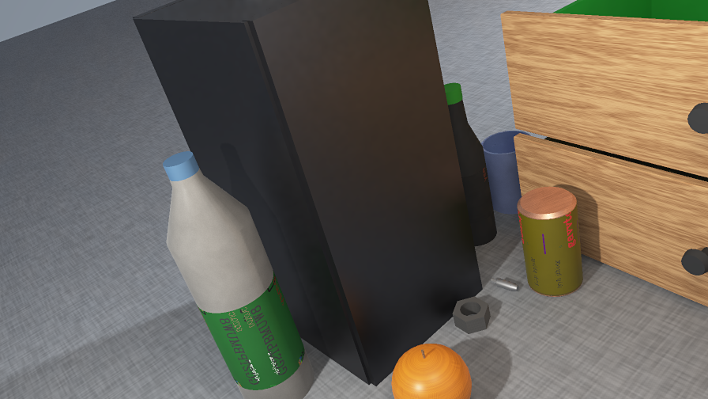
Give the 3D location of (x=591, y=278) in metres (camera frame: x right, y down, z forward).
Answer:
(0.293, 0.097, 0.740)

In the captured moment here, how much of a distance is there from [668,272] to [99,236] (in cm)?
100.3

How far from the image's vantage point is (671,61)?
1.817ft

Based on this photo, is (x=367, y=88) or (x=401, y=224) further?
(x=401, y=224)

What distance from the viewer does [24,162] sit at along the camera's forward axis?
5.661ft

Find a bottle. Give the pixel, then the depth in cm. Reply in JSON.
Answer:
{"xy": [234, 285], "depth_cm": 59.7}

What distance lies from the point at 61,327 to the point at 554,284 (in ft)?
2.450

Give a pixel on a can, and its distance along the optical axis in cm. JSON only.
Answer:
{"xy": [551, 241], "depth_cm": 68.2}

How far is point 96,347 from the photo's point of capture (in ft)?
2.887

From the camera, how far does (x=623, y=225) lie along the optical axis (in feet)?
2.265

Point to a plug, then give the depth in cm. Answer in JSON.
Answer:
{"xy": [506, 284], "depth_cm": 75.5}

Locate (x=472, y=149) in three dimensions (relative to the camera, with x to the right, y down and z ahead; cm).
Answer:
(15.6, -6.6, 78.6)

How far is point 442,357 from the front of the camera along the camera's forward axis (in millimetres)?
595

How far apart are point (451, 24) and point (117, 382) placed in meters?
1.419

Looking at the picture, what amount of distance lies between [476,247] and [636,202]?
24.4 cm

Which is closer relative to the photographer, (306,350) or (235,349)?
(235,349)

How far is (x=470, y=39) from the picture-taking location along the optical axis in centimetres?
164.5

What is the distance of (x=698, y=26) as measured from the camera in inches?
20.44

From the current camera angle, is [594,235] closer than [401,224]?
No

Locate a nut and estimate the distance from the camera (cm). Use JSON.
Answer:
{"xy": [472, 321], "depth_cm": 70.3}

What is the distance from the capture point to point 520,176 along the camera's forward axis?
31.45 inches
